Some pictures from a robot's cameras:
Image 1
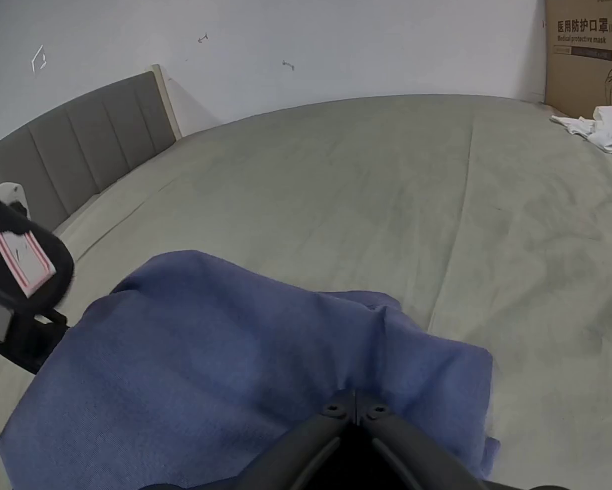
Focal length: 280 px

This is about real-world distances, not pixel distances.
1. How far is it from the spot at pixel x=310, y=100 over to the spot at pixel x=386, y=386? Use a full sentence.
The 3D distance between the spot at pixel x=310, y=100 and the spot at pixel x=386, y=386 comes to 1089 mm.
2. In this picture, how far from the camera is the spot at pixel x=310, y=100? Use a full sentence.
Looking through the camera, the spot at pixel x=310, y=100 is about 1005 mm away.
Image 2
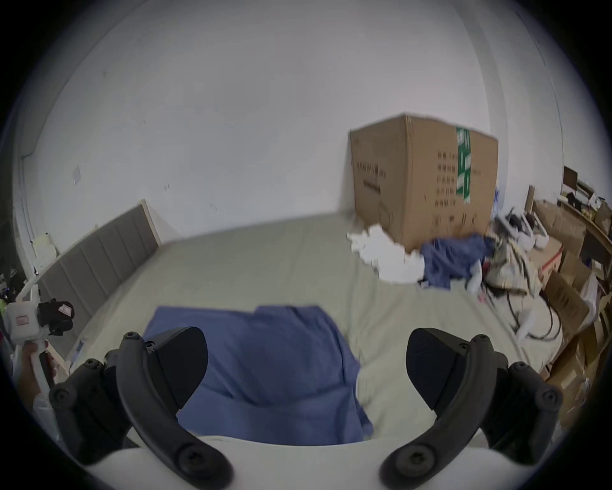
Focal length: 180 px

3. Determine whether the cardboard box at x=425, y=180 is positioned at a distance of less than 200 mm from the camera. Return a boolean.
false
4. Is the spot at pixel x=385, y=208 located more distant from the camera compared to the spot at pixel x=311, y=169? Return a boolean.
false
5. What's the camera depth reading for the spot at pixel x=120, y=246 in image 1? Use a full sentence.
The range from the camera to the spot at pixel x=120, y=246 in image 1 is 331 mm.
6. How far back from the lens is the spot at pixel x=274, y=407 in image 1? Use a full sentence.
The spot at pixel x=274, y=407 in image 1 lies at roughly 117 mm from the camera.
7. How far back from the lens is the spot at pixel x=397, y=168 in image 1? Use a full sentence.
Seen from the camera, the spot at pixel x=397, y=168 in image 1 lies at a depth of 307 mm.
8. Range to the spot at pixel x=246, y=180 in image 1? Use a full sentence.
The distance between the camera and the spot at pixel x=246, y=180 in image 1 comes out to 384 mm.
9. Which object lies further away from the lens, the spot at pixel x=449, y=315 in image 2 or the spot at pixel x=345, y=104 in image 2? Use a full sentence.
For the spot at pixel x=449, y=315 in image 2 versus the spot at pixel x=345, y=104 in image 2, the deeper object is the spot at pixel x=345, y=104 in image 2.
